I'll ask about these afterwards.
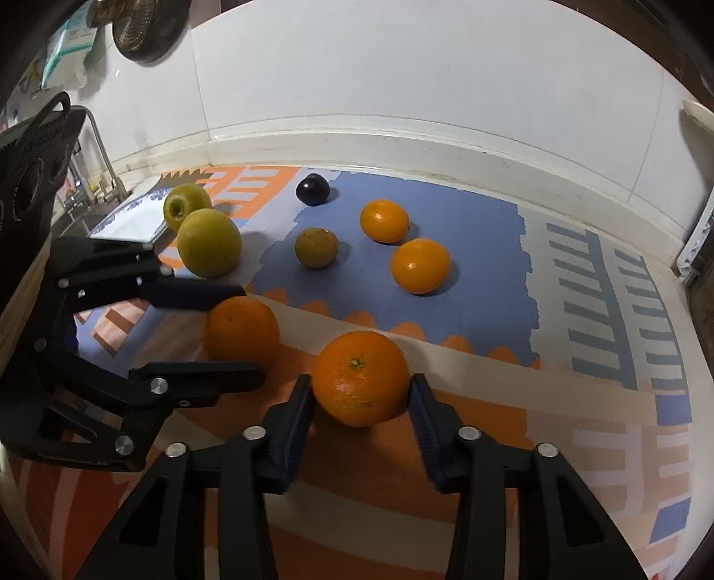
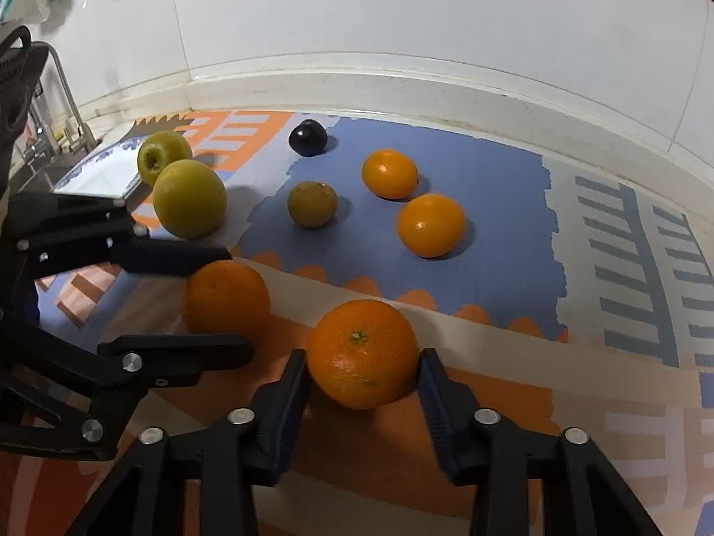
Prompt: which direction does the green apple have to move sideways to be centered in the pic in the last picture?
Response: Right

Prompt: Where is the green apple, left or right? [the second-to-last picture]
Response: Left

